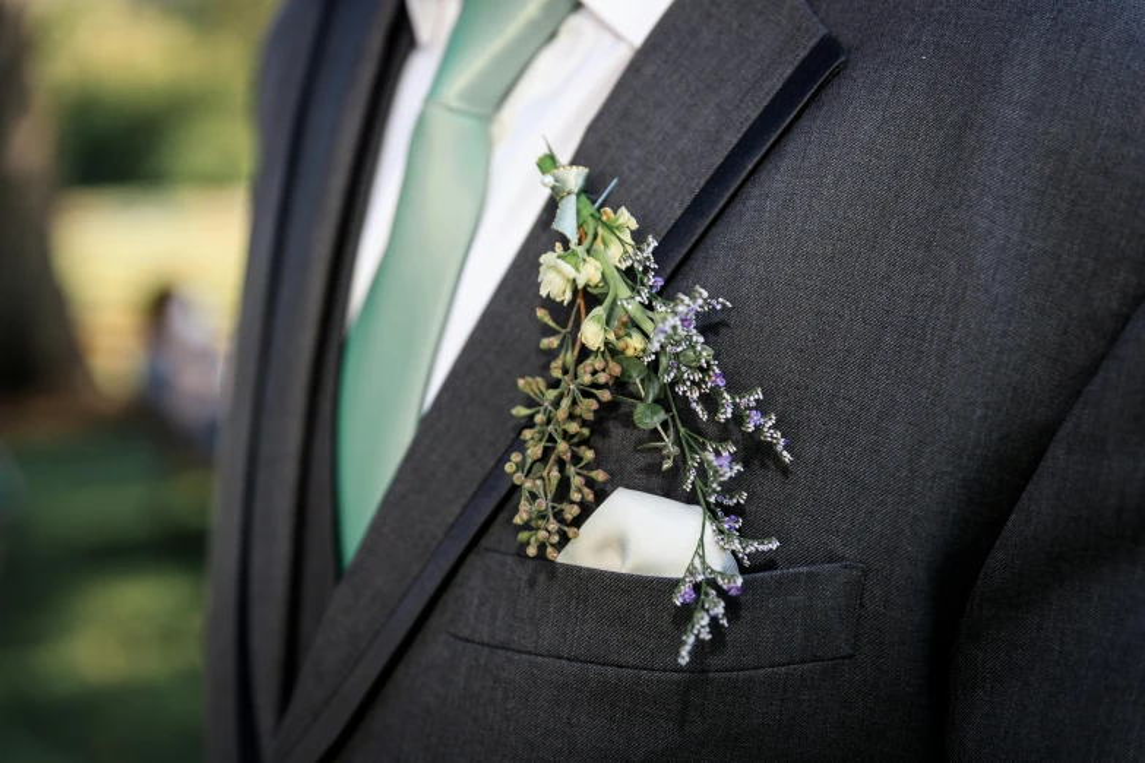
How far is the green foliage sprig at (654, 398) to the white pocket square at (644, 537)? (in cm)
about 3.9 cm
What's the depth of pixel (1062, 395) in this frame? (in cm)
about 42.8 cm
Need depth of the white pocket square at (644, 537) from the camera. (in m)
about 0.444 m
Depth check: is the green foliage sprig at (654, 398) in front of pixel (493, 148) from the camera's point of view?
yes
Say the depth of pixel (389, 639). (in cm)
about 47.6 cm
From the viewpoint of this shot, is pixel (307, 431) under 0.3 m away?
no
